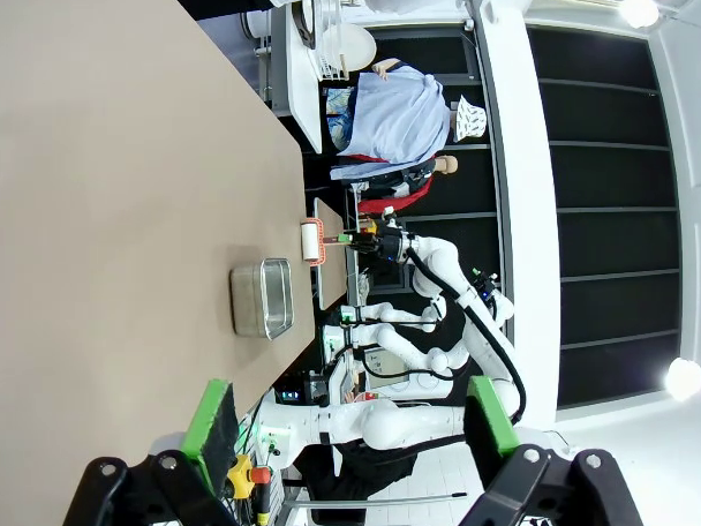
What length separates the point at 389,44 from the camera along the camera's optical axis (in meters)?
4.620

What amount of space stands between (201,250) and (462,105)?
197.4cm

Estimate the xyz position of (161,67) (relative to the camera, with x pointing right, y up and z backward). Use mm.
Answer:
(-222, 232, -424)

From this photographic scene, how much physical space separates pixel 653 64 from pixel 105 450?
6.264 m

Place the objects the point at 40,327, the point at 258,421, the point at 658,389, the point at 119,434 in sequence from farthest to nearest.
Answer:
1. the point at 658,389
2. the point at 258,421
3. the point at 119,434
4. the point at 40,327

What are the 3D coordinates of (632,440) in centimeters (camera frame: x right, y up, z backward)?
(314.2, -194.6, -361.4)

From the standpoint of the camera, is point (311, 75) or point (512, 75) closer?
point (311, 75)

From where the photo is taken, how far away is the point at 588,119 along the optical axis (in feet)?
13.842

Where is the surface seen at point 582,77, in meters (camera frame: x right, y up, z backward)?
(2.813, 2.249, -4.191)

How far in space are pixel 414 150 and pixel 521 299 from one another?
2.983 m

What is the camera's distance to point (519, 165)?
14.239 feet

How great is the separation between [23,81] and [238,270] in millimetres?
429

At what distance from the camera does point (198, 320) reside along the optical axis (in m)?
0.502

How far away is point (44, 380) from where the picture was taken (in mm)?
233

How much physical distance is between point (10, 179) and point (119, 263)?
0.146 m

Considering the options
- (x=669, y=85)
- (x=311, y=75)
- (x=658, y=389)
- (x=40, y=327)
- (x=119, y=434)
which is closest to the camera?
(x=40, y=327)

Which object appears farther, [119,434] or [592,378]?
[592,378]

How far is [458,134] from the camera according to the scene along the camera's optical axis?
2.156 m

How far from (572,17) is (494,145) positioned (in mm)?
2067

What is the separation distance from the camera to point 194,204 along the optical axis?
51.3 cm

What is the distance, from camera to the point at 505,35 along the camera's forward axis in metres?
4.221

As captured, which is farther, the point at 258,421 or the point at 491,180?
the point at 491,180

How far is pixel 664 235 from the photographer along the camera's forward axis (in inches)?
163.94
